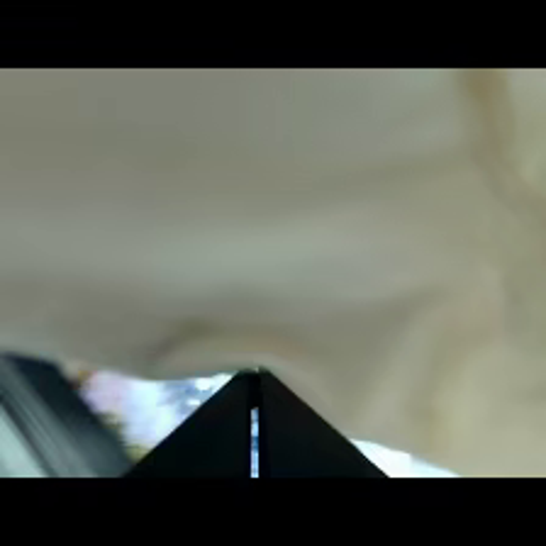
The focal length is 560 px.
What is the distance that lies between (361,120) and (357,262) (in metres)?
0.069

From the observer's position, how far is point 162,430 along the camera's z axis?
367mm

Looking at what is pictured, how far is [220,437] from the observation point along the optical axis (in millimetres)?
119

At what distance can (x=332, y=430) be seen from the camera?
0.395ft

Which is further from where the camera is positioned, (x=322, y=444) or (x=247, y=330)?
(x=247, y=330)

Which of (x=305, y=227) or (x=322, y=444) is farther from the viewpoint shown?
(x=305, y=227)

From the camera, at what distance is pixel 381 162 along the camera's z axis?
27.0cm

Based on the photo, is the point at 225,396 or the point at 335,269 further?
the point at 335,269

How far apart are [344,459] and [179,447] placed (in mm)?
34

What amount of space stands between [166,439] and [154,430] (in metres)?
0.261

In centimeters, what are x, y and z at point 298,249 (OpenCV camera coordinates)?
(3.3, -2.9, 29.9)

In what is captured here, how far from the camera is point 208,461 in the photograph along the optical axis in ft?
0.355

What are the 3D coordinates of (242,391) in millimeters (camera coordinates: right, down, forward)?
(1, 23, 146)

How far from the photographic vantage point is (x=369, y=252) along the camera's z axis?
28.1 centimetres

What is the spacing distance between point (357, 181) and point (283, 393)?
164mm

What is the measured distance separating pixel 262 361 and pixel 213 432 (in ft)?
0.660

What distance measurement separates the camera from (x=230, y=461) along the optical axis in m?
0.120

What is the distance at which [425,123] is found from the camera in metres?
0.258

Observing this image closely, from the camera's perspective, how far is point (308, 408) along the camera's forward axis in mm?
133

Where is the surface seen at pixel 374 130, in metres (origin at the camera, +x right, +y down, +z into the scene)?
(0.066, -0.084, 0.270)

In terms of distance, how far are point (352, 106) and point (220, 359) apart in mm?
159
